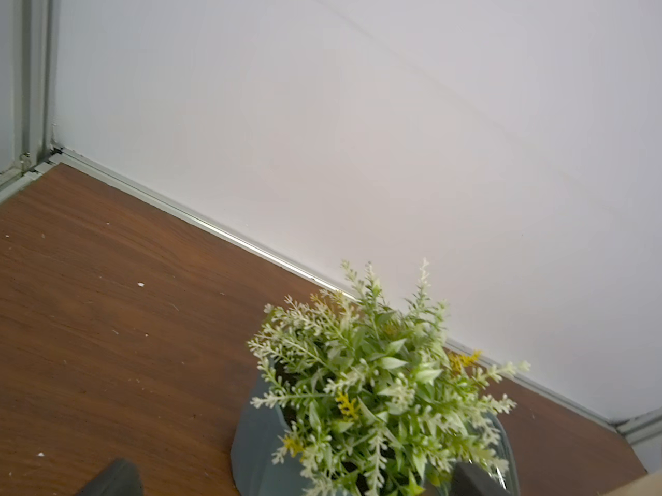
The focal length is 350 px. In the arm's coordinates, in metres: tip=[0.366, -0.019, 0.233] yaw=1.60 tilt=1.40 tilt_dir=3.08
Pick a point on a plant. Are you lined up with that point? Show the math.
Plant: at (385, 406)
Where the gripper would land if lowered vertically: below the picture
Offset right in the picture: about 0.086 m
Offset up in the picture: about 0.067 m
Picture right, in the arm's axes = (cos(yaw), sin(yaw)) = (cos(1.60), sin(1.60)) = (-0.029, 1.000)
Picture up, in the arm's axes = (-sin(yaw), cos(yaw)) = (-1.000, -0.029)
Move = offset right * picture right + offset up * picture up = 0.086 * (-0.029, 1.000) + 0.067 * (-1.000, -0.029) = (-0.069, 0.084) m
New position = tip + move = (0.366, -0.019) + (-0.069, 0.084) = (0.297, 0.065) m
Length of the move = sqrt((-0.069)^2 + 0.084^2) = 0.109 m
Lined up (within 0.02 m)? 0.109 >= 0.02, so no
